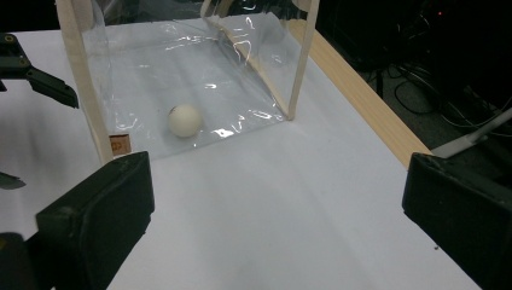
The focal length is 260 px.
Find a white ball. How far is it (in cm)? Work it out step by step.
Position in the image: (185, 119)
Endpoints: (168, 120), (202, 120)
Apparent size = 202 - 168 = 34 px
True size ≈ 3.9 cm
Depth = focal length * true size / apparent size = 260 * 3.9 / 34 = 29.8 cm
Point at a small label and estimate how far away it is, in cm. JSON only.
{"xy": [120, 140], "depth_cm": 25.1}
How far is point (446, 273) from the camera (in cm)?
29.5
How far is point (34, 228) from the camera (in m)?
0.239
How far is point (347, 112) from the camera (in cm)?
41.6
